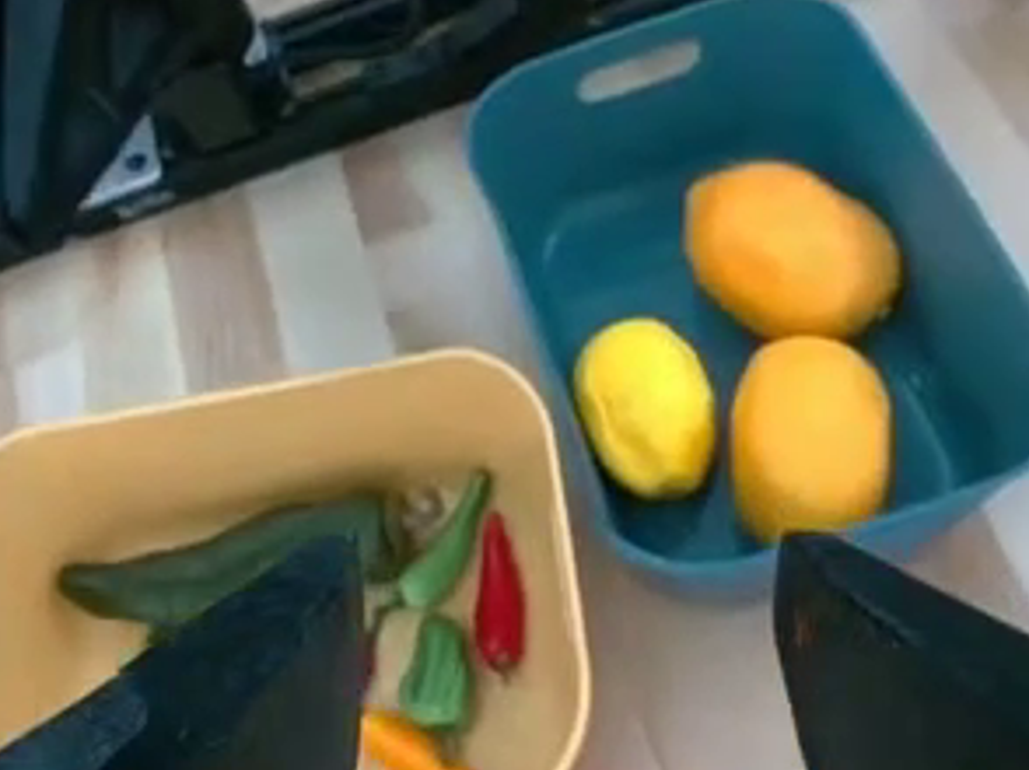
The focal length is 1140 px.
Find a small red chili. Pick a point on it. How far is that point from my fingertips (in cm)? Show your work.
Where the fingertips would meet: pixel (571, 592), depth ≈ 11.0 cm
Small red chili: pixel (498, 621), depth ≈ 38.7 cm
Forward = object depth − fingertip depth = 38.7 − 11.0 = 27.7 cm
Right of the fingertips ≈ 0.1 cm
Down from the fingertips ≈ 5.8 cm
Total distance = √(forward² + right² + down²) = √(27.7² + 0.1² + 5.8²) = 28.3 cm
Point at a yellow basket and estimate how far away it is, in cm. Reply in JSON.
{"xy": [99, 488], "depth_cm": 40.0}
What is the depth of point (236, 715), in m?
0.069
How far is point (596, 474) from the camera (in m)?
0.381
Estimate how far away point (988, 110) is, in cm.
46.1
